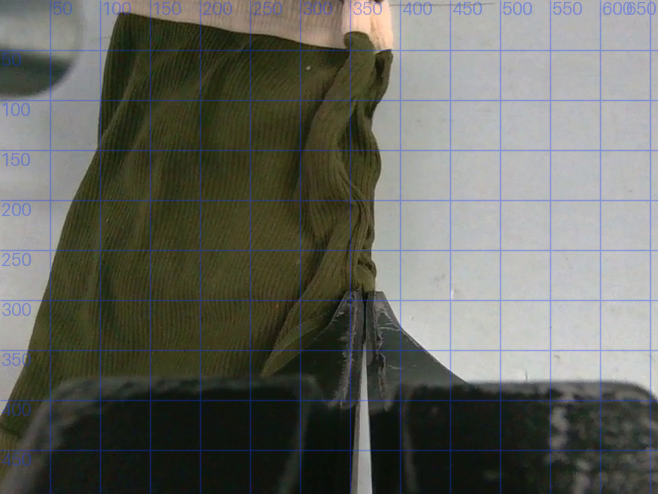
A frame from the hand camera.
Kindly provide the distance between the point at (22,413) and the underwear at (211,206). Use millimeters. About 120 millimeters.
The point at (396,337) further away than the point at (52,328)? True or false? False.
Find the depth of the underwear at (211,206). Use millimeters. About 174 millimeters.
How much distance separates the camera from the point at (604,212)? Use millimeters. About 126 millimeters.
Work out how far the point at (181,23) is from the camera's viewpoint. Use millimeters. About 180 millimeters.
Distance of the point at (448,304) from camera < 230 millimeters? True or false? True.
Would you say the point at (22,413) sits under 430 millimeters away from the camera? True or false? True.
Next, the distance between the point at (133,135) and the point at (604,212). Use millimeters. About 178 millimeters.
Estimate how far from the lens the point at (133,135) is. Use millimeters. About 189 millimeters.
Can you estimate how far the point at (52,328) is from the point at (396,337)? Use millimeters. About 159 millimeters.
